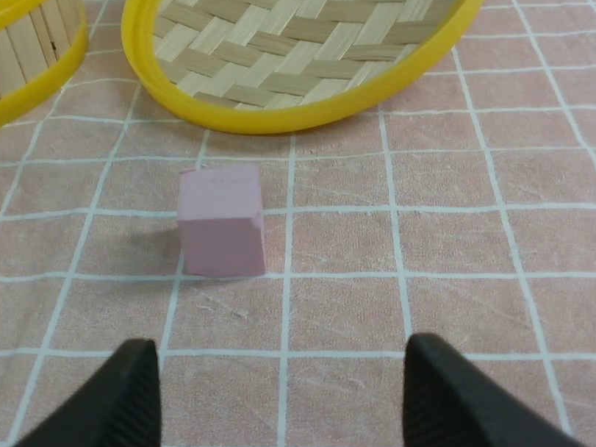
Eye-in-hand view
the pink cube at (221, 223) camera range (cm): 26.9
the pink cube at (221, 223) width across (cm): 3.5
